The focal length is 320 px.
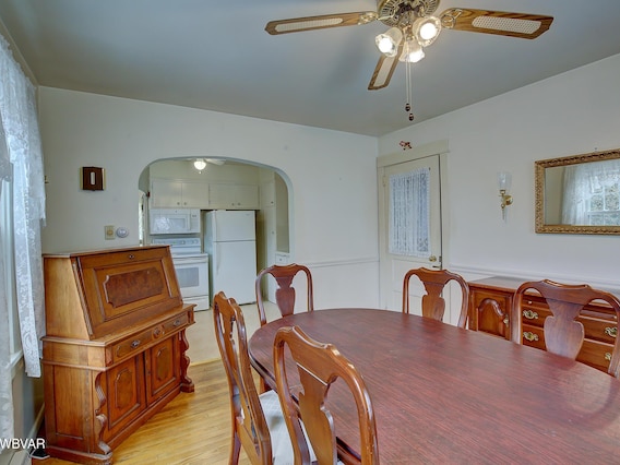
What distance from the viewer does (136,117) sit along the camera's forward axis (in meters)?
2.78

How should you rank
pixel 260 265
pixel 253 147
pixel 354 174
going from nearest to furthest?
1. pixel 253 147
2. pixel 354 174
3. pixel 260 265

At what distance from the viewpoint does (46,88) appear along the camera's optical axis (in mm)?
2471

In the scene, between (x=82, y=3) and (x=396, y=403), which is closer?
(x=396, y=403)

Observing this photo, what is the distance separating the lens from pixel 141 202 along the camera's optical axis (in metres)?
4.73

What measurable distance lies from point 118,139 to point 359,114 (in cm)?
223

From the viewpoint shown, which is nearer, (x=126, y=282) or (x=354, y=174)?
(x=126, y=282)

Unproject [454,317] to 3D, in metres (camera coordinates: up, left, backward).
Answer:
(-0.85, -1.45, -3.26)

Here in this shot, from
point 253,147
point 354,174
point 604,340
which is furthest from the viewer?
point 354,174

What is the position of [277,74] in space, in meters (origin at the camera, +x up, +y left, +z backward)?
(1.16, 0.24, -2.38)

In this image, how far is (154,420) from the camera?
2.26 metres

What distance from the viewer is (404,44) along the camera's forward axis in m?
1.52

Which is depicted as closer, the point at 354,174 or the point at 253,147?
the point at 253,147

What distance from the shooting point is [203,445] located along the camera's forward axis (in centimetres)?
200

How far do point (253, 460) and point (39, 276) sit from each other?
1588 mm

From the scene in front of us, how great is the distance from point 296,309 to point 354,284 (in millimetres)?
815

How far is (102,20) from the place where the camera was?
68.1 inches

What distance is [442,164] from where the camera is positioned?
133 inches

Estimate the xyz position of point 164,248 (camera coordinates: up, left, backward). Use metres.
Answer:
(-0.13, 1.18, -2.58)

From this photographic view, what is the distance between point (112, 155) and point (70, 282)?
1.25 metres

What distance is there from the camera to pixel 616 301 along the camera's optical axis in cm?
131

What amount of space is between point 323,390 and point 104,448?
5.94 ft

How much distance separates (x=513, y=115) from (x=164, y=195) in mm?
4661
